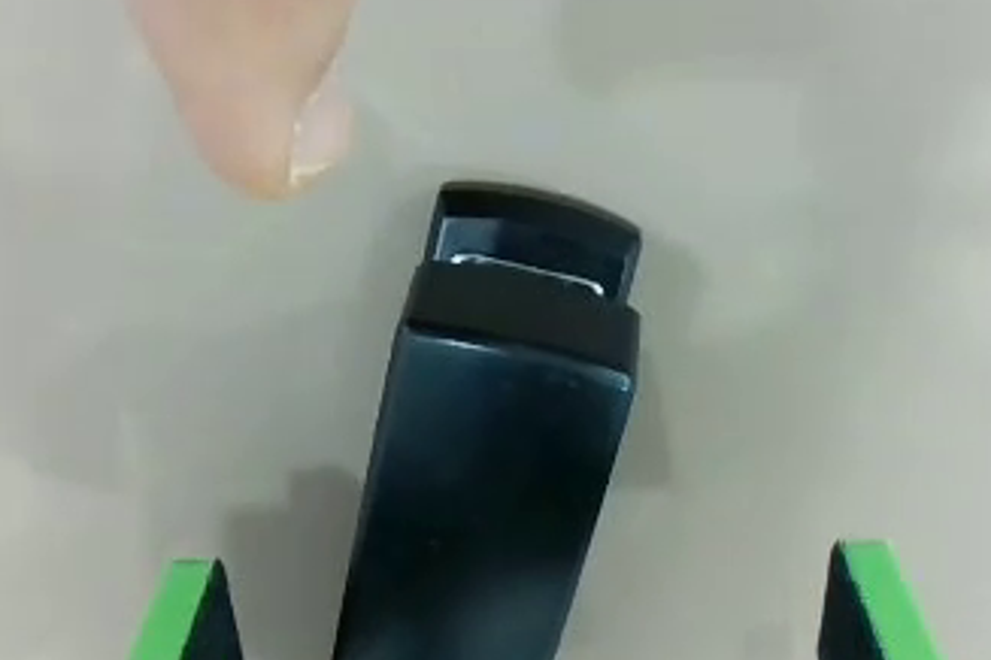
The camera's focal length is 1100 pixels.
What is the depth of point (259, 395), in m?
0.178
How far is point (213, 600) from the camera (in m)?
0.141
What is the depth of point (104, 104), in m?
0.171
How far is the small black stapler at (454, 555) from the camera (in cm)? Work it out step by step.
Physical span ≈ 2.7 cm
Opposite edges: (358, 529), (577, 589)
Span in pixels = √((577 − 358)² + (589 − 529)²) = 227 px
Distance = focal length × physical span / span in pixels = 1100 × 2.7 / 227 = 13.1 cm
